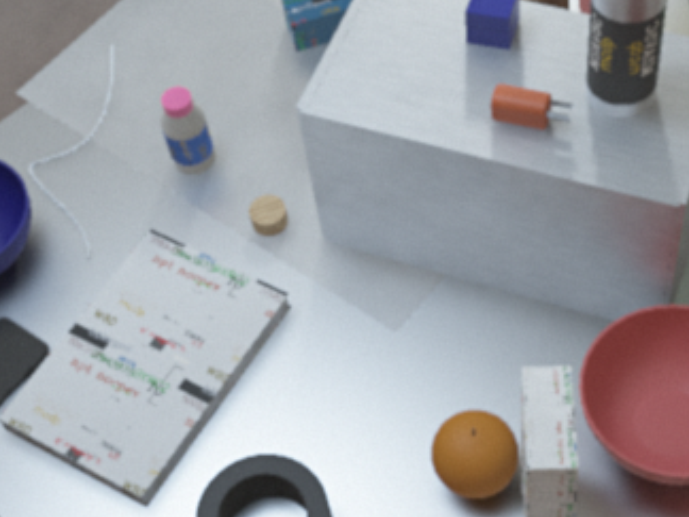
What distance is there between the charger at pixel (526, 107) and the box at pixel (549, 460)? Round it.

~0.3 metres

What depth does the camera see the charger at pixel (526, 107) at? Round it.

~1.2 metres

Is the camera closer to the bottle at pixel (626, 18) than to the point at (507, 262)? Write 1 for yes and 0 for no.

1

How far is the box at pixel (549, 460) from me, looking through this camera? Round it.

~1.1 metres

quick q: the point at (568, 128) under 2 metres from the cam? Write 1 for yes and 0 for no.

1

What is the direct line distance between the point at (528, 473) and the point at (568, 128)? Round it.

~0.3 metres

